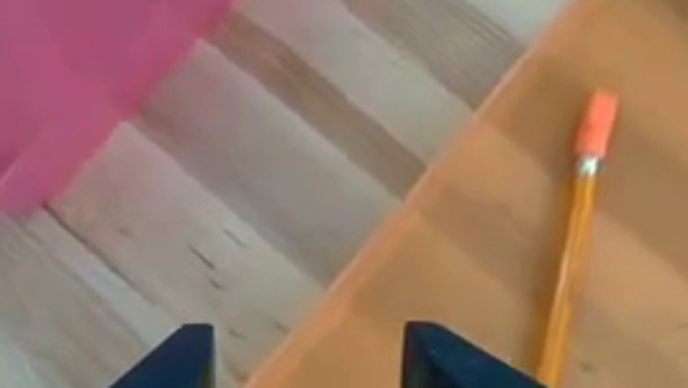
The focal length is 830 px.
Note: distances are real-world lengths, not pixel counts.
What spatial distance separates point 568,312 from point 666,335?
0.037m

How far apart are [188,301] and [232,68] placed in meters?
0.091

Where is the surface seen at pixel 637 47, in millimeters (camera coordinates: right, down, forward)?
(109, -55, 331)

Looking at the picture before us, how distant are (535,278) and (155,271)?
139 mm

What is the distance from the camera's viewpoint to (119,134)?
12.34 inches

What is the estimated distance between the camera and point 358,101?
0.322 m

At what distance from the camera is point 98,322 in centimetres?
30.0

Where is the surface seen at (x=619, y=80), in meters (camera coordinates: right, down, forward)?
(0.102, -0.042, 0.328)

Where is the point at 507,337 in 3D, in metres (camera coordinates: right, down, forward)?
(0.057, 0.052, 0.309)

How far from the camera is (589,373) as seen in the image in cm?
30.8

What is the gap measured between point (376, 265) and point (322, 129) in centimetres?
5.5

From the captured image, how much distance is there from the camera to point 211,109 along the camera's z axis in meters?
0.317

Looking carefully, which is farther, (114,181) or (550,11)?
(550,11)

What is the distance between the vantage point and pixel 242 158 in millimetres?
315

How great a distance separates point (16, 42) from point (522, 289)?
0.705ft

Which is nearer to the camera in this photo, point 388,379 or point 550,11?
point 388,379

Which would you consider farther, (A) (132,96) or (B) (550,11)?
(B) (550,11)

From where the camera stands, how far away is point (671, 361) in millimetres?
311

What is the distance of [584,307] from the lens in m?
0.313

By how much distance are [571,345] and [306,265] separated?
0.099 m

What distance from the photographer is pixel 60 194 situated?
30.8 centimetres
